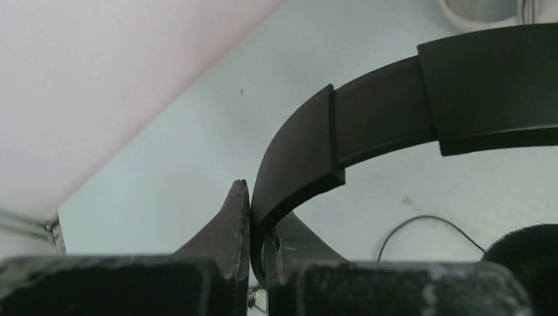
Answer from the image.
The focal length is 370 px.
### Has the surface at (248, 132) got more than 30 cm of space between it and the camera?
Yes

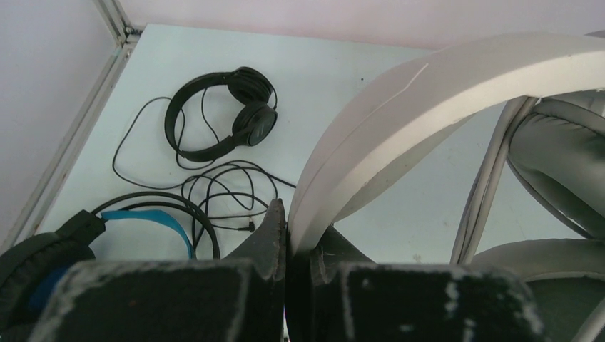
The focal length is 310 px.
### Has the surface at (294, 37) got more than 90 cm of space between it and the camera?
No

